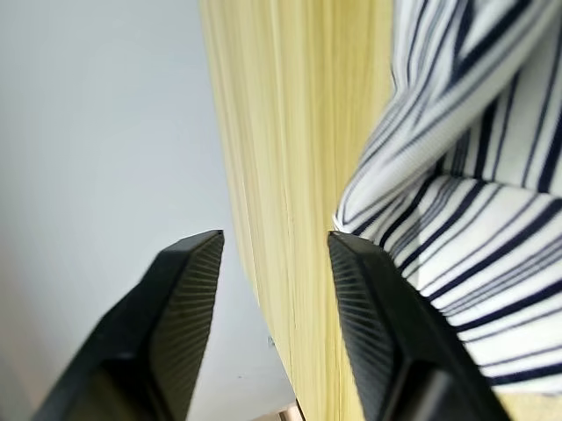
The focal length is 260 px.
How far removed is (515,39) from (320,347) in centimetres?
29.1

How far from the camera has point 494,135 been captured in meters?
0.090

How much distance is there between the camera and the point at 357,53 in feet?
0.481

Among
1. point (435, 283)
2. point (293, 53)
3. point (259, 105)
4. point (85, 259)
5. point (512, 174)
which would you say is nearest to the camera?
point (512, 174)

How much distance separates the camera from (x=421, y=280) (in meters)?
0.132

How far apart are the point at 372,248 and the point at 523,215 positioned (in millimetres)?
54

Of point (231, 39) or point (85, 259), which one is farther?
point (85, 259)

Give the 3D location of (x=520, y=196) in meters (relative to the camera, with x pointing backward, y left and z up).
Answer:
(-0.087, -0.078, 0.009)

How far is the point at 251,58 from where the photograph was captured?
328 millimetres

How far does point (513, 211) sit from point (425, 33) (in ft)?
0.244

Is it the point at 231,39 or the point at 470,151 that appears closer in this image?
the point at 470,151

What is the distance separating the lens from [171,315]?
60 mm

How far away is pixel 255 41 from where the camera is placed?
0.305m

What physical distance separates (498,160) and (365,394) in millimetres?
87

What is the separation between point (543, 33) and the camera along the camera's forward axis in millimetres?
71

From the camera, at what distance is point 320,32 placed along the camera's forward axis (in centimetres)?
17.6

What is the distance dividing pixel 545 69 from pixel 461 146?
3.2 centimetres

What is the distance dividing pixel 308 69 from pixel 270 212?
219 millimetres

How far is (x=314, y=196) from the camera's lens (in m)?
0.236

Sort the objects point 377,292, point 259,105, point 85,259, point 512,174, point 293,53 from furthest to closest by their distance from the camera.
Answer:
point 85,259 → point 259,105 → point 293,53 → point 512,174 → point 377,292

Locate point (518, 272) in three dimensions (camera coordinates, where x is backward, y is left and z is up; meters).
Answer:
(-0.091, -0.081, -0.016)

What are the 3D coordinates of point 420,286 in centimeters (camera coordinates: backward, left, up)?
(-13.3, -6.9, -3.0)

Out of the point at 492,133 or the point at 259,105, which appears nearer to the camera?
the point at 492,133
